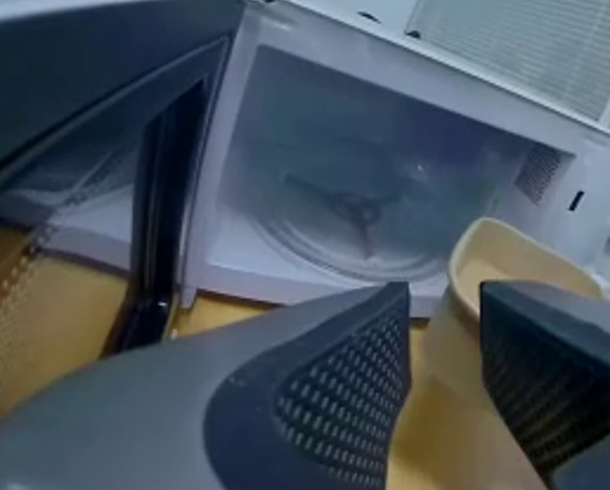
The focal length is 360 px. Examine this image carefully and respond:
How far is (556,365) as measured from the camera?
6.9 centimetres

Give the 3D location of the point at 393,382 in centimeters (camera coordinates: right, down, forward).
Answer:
(2.5, 4.3, 11.4)

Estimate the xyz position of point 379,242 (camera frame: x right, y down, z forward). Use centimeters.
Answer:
(7.7, -0.1, 38.5)

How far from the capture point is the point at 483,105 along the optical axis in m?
0.22

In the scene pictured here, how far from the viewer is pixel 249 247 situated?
335 mm

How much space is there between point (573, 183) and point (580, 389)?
0.28m

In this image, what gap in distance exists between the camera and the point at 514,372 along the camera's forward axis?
90 mm

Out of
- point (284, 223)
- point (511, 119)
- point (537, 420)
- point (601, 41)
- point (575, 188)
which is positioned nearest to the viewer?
point (537, 420)

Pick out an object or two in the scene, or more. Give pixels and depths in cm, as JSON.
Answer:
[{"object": "container", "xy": [502, 263], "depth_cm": 27.8}]

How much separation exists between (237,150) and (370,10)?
134.8 cm

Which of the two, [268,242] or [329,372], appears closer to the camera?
[329,372]

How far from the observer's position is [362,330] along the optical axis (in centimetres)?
9.7

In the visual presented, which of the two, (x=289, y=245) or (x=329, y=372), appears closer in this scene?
(x=329, y=372)

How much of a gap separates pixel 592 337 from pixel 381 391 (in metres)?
0.06

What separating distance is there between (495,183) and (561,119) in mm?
137

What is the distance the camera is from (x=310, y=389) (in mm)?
84

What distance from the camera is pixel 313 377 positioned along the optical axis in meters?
0.08

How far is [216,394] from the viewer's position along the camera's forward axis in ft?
0.24
